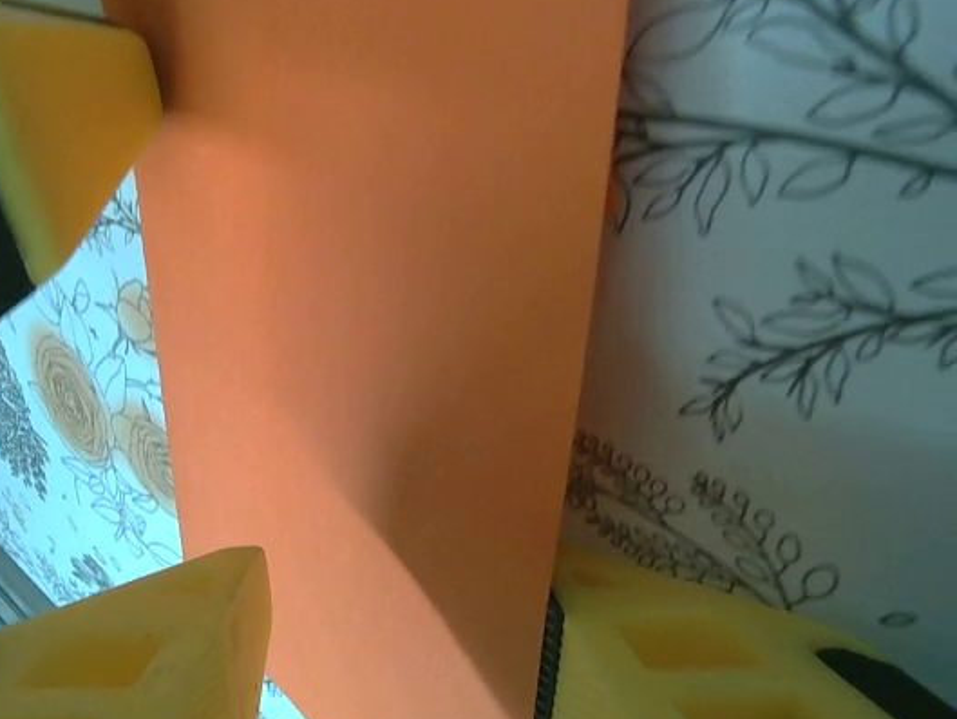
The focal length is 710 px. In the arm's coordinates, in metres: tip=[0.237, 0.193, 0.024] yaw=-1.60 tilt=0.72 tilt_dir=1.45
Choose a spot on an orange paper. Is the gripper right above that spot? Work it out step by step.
Orange paper: pixel (371, 178)
Spot straight below the gripper: (437, 536)
Offset right in the image ≈ -0.011 m
Offset up in the image ≈ 0.049 m
Image right, in the arm's axes = (cos(yaw), sin(yaw)) = (cos(-1.60), sin(-1.60)) = (-0.029, -1.000)
Image up, in the arm's axes = (-sin(yaw), cos(yaw)) = (1.000, -0.029)
Move = offset right × image right + offset up × image up = -0.011 × (-0.029, -1.000) + 0.049 × (1.000, -0.029) = (0.049, 0.010) m
Target = tip + move = (0.237, 0.193) + (0.049, 0.010) = (0.286, 0.203) m
Length of the move = √(0.049² + 0.010²) = 0.050 m
Lined up (within 0.02 m)? 0.050 ≥ 0.02, so no
